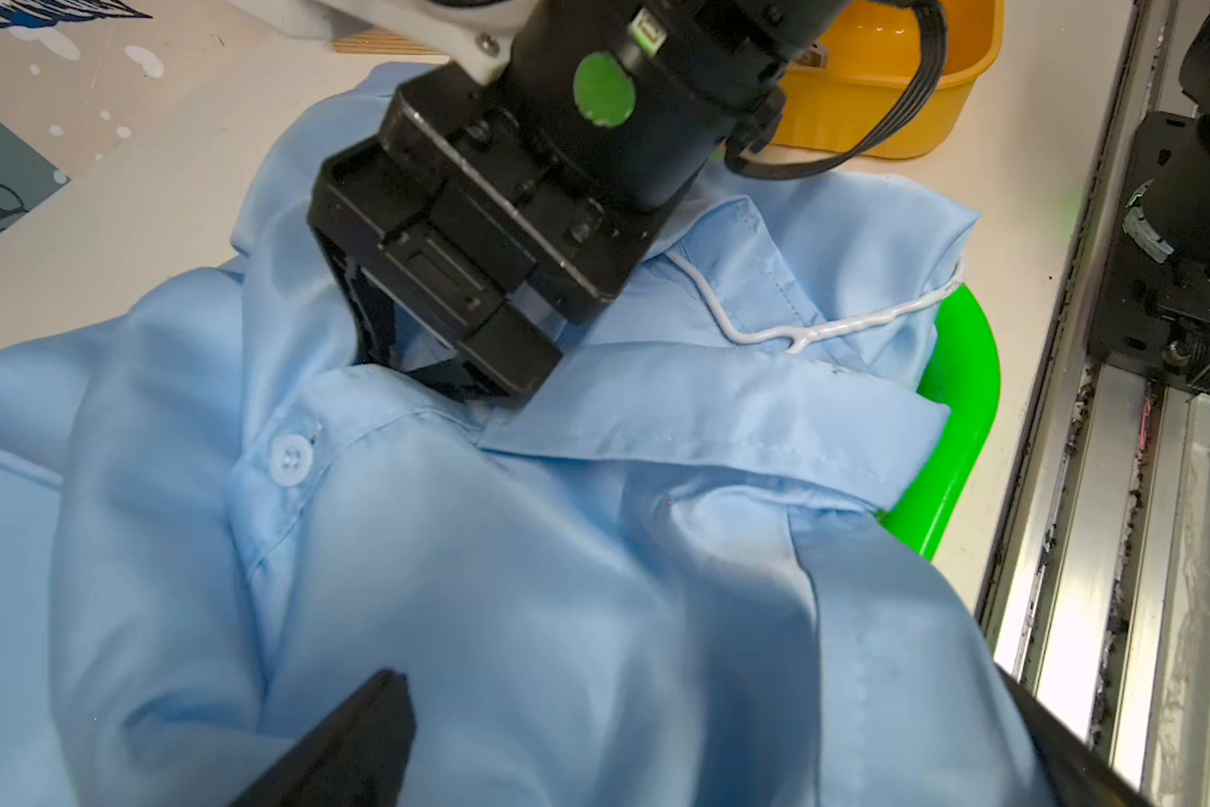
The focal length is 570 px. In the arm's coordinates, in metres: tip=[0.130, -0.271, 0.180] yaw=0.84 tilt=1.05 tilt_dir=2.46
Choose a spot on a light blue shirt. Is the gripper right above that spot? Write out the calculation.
Light blue shirt: pixel (207, 519)
Going straight down, the gripper lands at: (705, 735)
Gap right in the picture ≈ -0.130 m
Gap up in the picture ≈ 0.043 m
Picture right, in the arm's axes = (cos(yaw), sin(yaw)) = (cos(0.84), sin(0.84)) = (0.667, 0.745)
Picture up, in the arm's axes = (-sin(yaw), cos(yaw)) = (-0.745, 0.667)
Move = gap right × picture right + gap up × picture up = -0.130 × (0.667, 0.745) + 0.043 × (-0.745, 0.667) = (-0.119, -0.068) m
New position = tip + move = (0.130, -0.271) + (-0.119, -0.068) = (0.011, -0.339) m
Length of the move = √((-0.119)² + (-0.068)²) = 0.137 m
Lined up (within 0.02 m)? 0.137 ≥ 0.02, so no
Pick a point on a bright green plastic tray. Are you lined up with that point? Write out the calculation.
Bright green plastic tray: pixel (963, 371)
Going straight down, the gripper lands at: (705, 735)
Gap right in the picture ≈ 0.100 m
Gap up in the picture ≈ 0.103 m
Picture right, in the arm's axes = (cos(yaw), sin(yaw)) = (cos(0.84), sin(0.84)) = (0.667, 0.745)
Picture up, in the arm's axes = (-sin(yaw), cos(yaw)) = (-0.745, 0.667)
Move = gap right × picture right + gap up × picture up = 0.100 × (0.667, 0.745) + 0.103 × (-0.745, 0.667) = (-0.010, 0.143) m
New position = tip + move = (0.130, -0.271) + (-0.010, 0.143) = (0.120, -0.128) m
Length of the move = √((-0.010)² + 0.143²) = 0.143 m
Lined up (within 0.02 m)? 0.143 ≥ 0.02, so no
